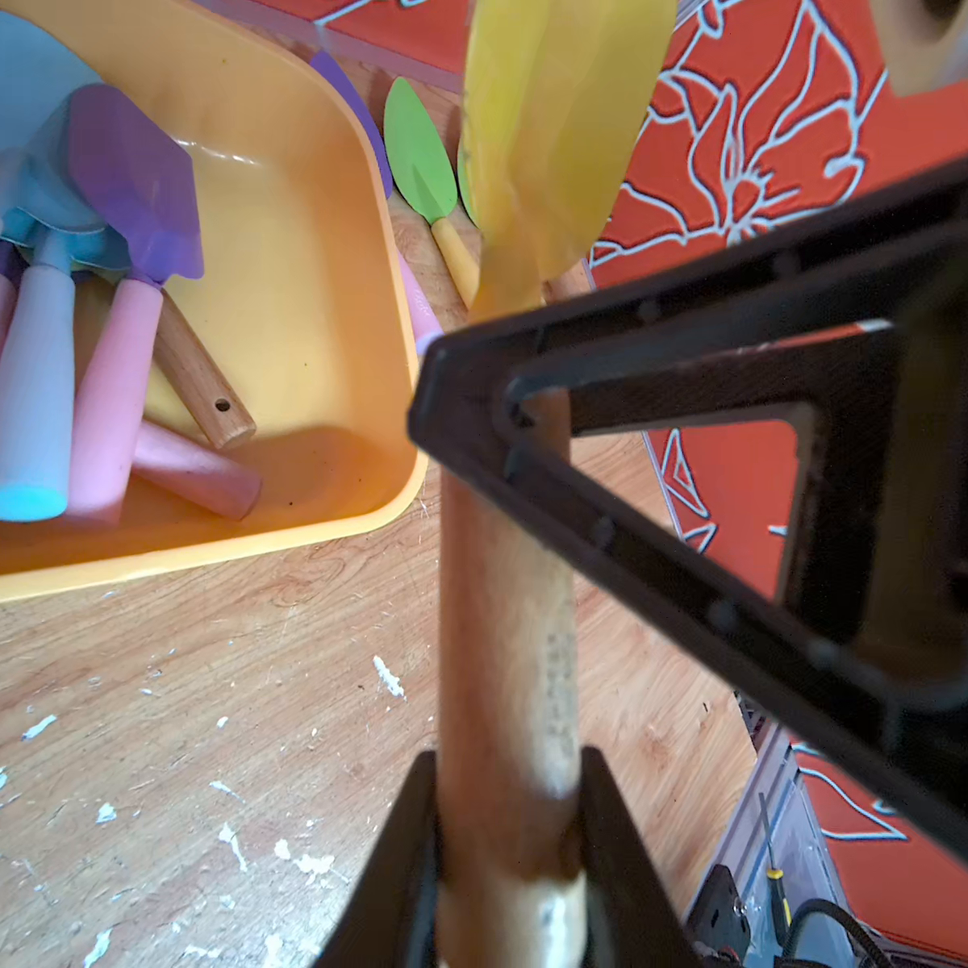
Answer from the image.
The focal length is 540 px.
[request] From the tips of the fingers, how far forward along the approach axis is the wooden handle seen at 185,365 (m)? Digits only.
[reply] 0.191
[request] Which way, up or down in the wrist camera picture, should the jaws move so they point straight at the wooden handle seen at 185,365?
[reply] up
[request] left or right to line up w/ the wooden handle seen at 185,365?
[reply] left
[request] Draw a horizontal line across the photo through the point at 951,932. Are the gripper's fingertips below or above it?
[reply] above
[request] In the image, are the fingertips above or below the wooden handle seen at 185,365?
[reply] below
